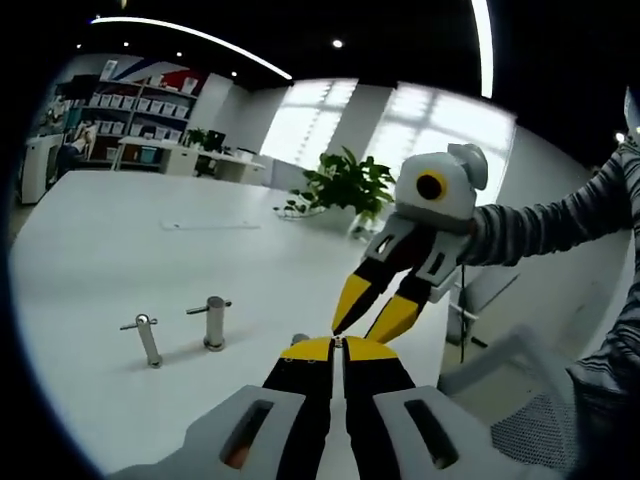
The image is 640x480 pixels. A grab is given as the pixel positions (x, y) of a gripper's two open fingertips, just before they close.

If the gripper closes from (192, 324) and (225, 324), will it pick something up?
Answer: No

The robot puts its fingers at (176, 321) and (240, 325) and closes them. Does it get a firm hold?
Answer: Yes

